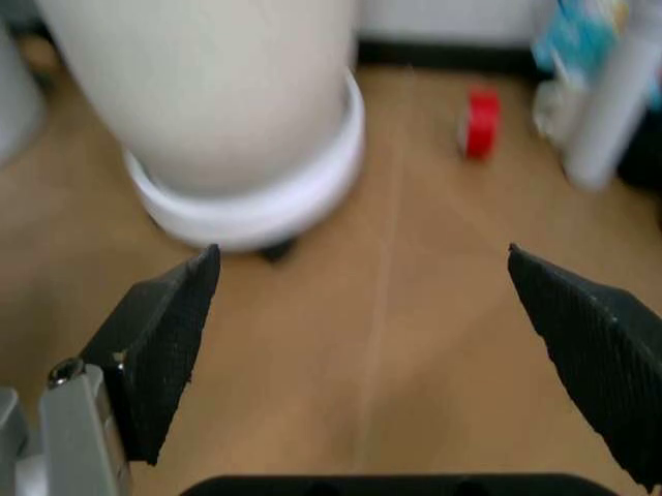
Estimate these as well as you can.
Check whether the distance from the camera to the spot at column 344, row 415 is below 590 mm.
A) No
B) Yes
B
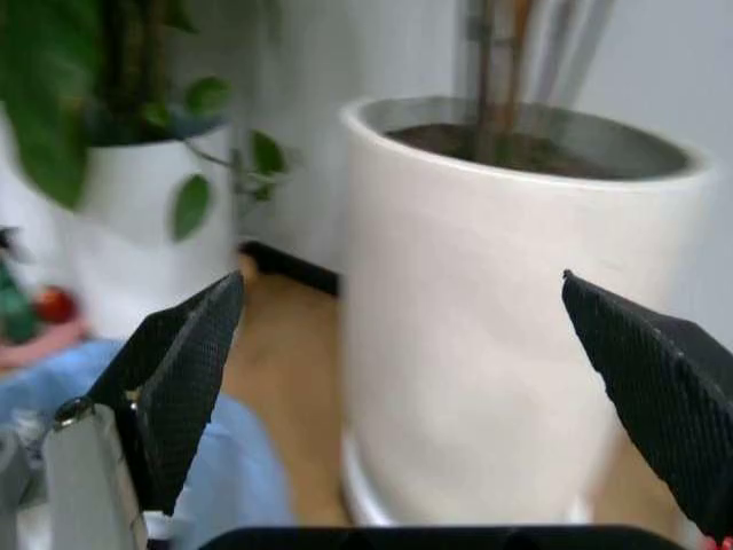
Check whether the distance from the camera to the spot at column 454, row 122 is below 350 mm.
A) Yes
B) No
B
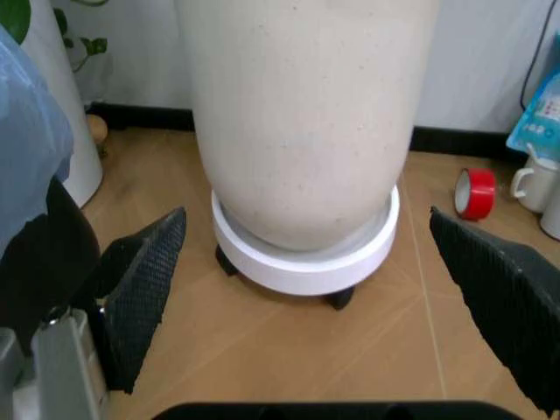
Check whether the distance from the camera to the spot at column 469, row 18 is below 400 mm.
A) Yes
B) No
B
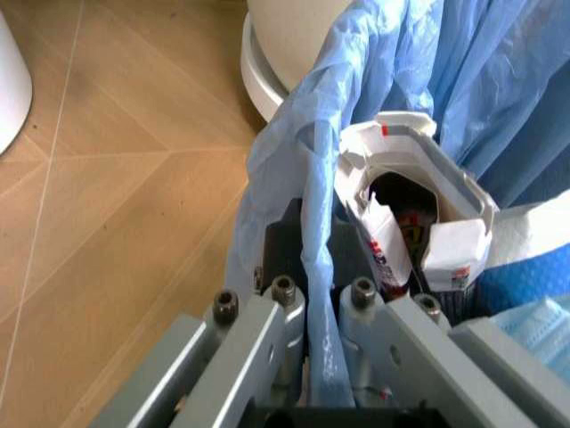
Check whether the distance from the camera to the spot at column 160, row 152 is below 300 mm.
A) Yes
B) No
B
